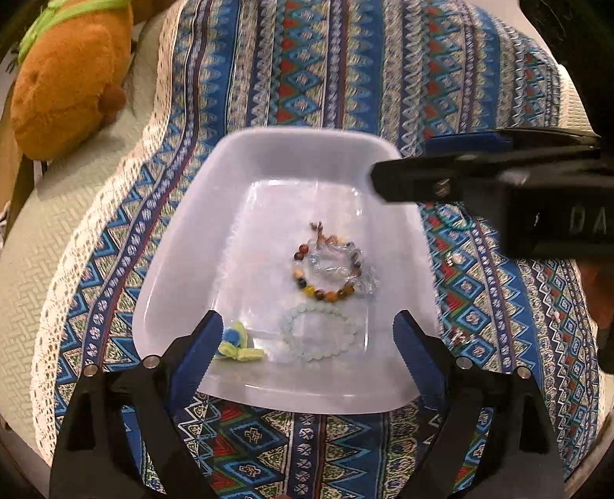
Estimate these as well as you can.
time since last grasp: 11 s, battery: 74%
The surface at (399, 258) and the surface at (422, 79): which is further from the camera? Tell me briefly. The more distant is the surface at (422, 79).
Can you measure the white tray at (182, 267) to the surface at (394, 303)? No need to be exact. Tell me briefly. Approximately 0.18 m.
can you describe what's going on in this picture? a gripper with two dark fingers is held over a whitish plastic container with a few beaded bracelets and a small blue and yellow-green item inside. the container sits on a patterned cloth, with a few small trinkets lying to its right. an orange-brown plush toy is in the top left corner, and a big black device blocks part of the right side.
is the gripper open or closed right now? it's open
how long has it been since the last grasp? 11 seconds
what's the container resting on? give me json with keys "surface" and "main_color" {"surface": "patterned cloth", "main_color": "blue"}
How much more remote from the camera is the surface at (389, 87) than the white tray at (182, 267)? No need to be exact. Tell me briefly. by 0.08 m
